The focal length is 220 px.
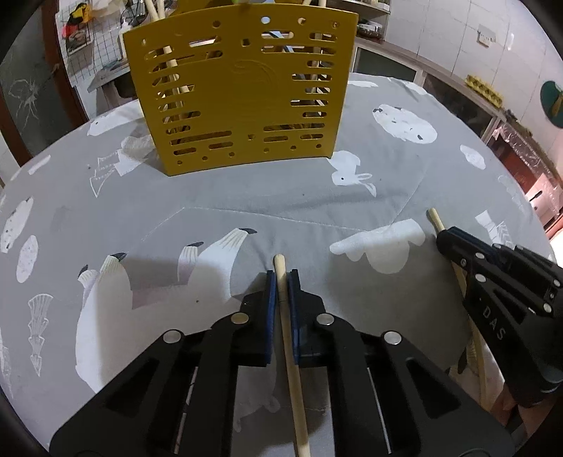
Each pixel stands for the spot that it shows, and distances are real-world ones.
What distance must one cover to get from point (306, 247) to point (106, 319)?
0.146 meters

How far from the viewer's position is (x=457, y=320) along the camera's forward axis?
0.351 feet

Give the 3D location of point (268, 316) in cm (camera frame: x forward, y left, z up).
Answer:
(8.1, 0.5, -3.7)

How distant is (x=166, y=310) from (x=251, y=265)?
0.060 meters

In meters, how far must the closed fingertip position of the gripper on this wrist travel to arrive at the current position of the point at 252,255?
0.024

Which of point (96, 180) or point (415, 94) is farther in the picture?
point (415, 94)

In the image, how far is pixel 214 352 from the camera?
2.24 inches

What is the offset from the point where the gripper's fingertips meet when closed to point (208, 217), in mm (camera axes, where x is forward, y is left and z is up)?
(16, 50, 40)

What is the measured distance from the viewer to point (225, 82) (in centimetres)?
11.7

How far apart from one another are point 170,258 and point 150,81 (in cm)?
12.0

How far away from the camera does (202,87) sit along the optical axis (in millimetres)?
116

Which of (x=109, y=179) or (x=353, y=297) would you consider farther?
(x=109, y=179)

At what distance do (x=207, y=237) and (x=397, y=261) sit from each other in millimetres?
130

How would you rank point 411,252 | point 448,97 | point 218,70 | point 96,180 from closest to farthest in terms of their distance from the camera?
1. point 218,70
2. point 411,252
3. point 96,180
4. point 448,97

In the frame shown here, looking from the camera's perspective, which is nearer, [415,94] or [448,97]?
[415,94]

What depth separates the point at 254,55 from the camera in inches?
4.13

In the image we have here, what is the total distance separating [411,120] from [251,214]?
26.9 cm

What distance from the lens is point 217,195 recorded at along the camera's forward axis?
0.157 metres

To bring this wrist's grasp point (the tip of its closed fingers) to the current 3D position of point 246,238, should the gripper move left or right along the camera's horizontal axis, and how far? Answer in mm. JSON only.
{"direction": "left", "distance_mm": 22}

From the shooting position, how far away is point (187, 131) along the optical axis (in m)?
0.141

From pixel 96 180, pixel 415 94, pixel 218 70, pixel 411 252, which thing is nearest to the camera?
pixel 218 70

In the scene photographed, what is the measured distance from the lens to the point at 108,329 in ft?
0.315

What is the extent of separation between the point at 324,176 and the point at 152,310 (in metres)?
0.159

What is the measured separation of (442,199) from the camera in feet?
0.548

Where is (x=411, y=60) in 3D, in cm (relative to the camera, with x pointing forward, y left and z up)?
(81.5, -75.1, 94.3)

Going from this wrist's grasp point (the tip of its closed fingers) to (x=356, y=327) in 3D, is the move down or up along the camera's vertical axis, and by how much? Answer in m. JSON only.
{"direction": "down", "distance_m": 0.025}

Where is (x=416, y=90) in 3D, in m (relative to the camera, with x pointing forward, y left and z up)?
(0.335, -0.290, 0.287)
